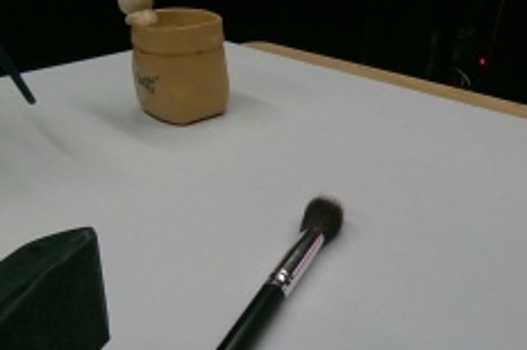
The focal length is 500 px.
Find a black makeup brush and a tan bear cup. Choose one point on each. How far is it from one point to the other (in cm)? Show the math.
Black makeup brush: pixel (260, 312), depth ≈ 20.4 cm
Tan bear cup: pixel (178, 64), depth ≈ 37.9 cm
Difference across the image ≈ 17.7 cm
Depth difference = 37.9 - 20.4 = 17.5 cm
Total distance = sqrt(difference across the image^2 + depth difference^2) = sqrt(17.7^2 + 17.5^2) = 24.9 cm
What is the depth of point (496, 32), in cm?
188.0
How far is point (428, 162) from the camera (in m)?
0.348
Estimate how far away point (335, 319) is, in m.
0.215
